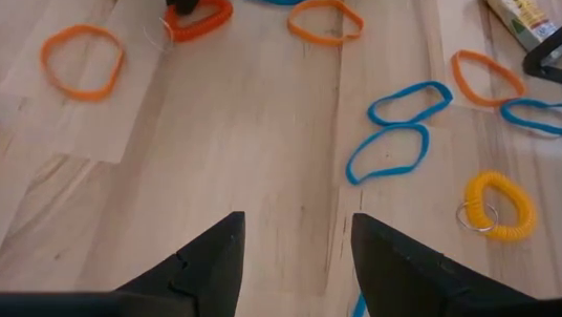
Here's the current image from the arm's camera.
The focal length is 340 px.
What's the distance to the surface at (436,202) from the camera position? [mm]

roughly 240 mm

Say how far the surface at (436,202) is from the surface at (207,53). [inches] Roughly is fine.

roughly 8 in

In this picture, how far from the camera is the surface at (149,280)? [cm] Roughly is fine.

roughly 6 cm

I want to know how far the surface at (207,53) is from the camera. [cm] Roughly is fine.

roughly 26 cm

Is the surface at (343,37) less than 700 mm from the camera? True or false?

true

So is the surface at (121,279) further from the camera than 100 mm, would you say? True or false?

true

